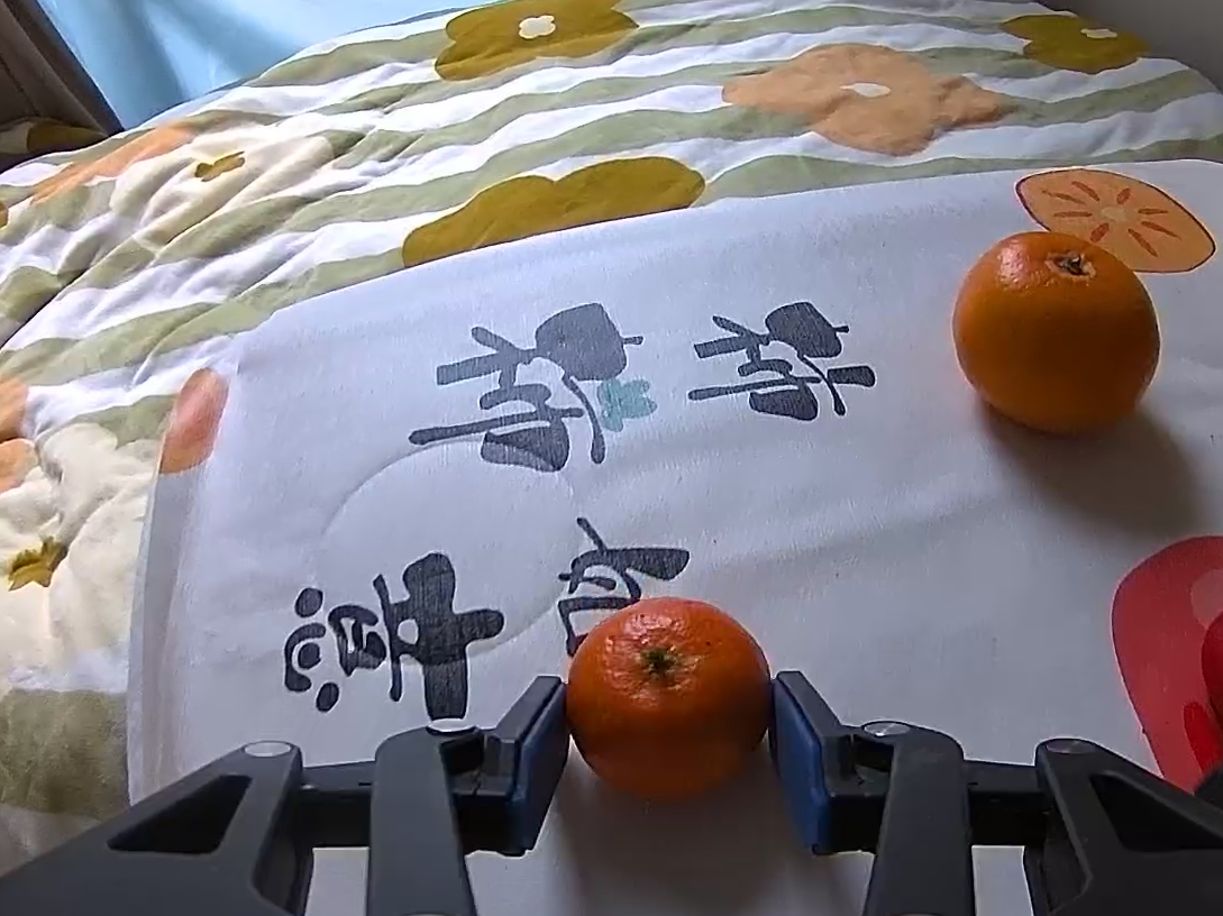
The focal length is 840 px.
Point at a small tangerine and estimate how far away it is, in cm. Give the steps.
Position in the image: (666, 696)
Edges: (566, 702), (769, 696)
Size in the image = √((769 - 566)² + (702 - 696)²) = 203 px
Real size ≈ 3.5 cm
Depth = focal length × real size / size in the image = 840 × 3.5 / 203 = 14.5 cm
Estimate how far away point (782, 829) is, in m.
0.154
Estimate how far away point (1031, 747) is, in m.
0.159
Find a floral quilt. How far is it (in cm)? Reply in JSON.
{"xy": [67, 267], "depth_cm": 71.5}
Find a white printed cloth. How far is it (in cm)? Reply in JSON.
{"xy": [797, 468], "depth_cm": 21.4}
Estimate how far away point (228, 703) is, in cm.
17.5
